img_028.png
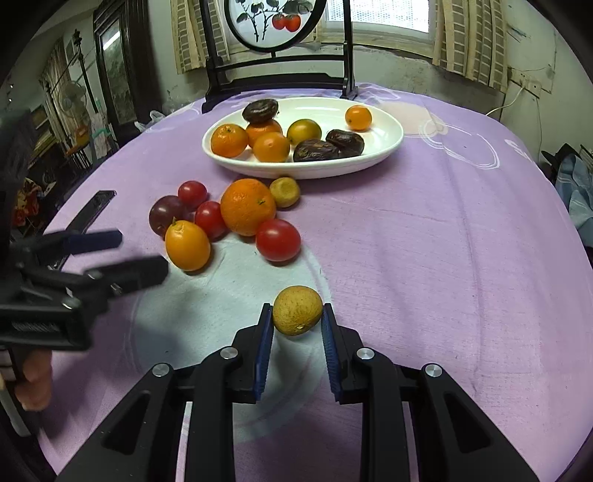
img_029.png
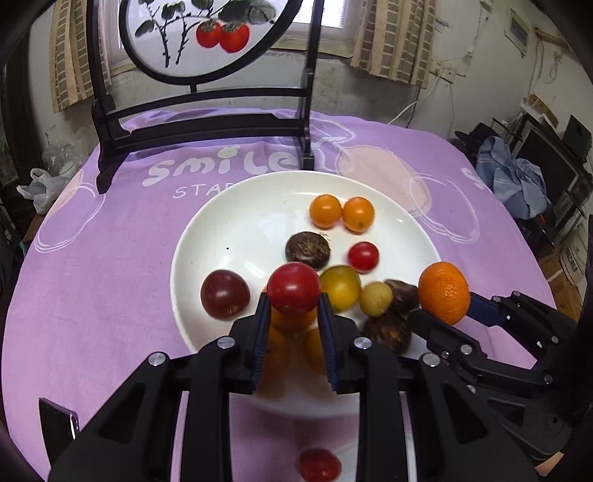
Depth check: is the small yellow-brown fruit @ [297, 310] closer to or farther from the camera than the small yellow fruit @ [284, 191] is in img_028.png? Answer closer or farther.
closer
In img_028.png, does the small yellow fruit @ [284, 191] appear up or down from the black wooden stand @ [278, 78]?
down
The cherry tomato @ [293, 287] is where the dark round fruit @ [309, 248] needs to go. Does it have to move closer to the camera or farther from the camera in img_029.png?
closer
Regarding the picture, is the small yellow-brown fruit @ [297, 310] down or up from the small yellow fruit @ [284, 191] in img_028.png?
down
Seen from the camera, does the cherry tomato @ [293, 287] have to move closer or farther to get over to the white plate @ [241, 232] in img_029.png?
farther
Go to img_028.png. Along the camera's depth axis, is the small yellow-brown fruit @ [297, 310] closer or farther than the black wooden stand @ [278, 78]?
closer
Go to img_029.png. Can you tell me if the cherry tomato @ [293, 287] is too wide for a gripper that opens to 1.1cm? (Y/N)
Y
